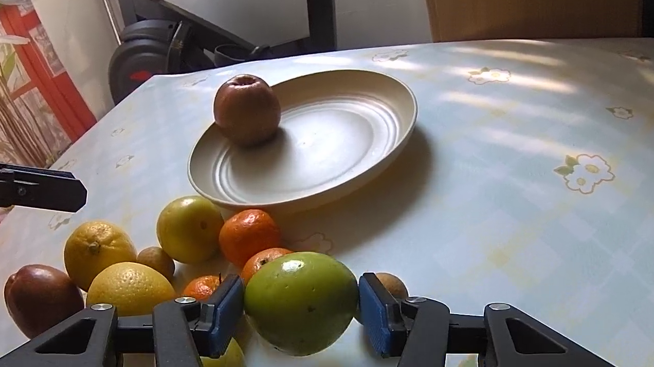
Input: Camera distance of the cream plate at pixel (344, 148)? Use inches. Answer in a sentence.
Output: Looking through the camera, the cream plate at pixel (344, 148) is about 12.1 in away.
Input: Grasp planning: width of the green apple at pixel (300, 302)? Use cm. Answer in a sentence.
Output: The estimated width of the green apple at pixel (300, 302) is 4.0 cm.
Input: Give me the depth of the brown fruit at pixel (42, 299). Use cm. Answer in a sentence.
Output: The brown fruit at pixel (42, 299) appears at a camera distance of 21.6 cm.
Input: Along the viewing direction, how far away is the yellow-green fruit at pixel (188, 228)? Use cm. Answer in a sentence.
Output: Seen from the camera, the yellow-green fruit at pixel (188, 228) lies at a depth of 24.0 cm.
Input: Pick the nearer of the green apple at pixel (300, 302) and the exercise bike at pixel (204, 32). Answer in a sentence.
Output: Of the green apple at pixel (300, 302) and the exercise bike at pixel (204, 32), the one in front from the camera's view is the green apple.
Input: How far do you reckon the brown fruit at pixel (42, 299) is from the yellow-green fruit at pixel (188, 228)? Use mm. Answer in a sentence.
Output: The brown fruit at pixel (42, 299) and the yellow-green fruit at pixel (188, 228) sit about 122 mm from each other.
